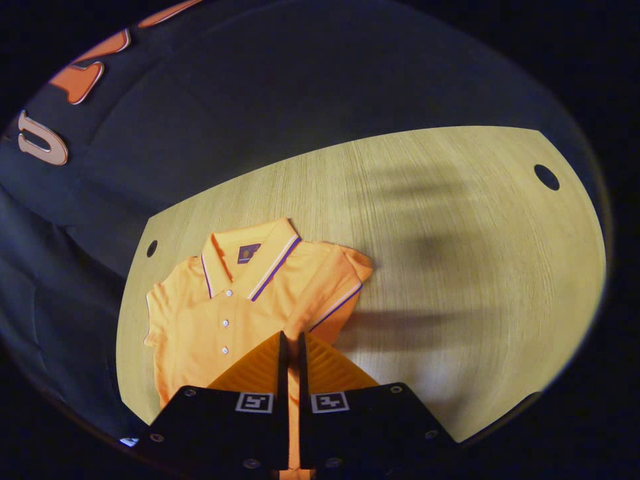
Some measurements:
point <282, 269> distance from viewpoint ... 266 millimetres
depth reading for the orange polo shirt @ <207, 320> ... 256 millimetres
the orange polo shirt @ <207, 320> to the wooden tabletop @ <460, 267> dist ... 325 millimetres
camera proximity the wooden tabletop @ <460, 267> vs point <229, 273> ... the wooden tabletop @ <460, 267>
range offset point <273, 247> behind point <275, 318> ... 46 millimetres
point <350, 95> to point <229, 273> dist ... 338 millimetres
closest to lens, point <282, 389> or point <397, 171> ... point <282, 389>
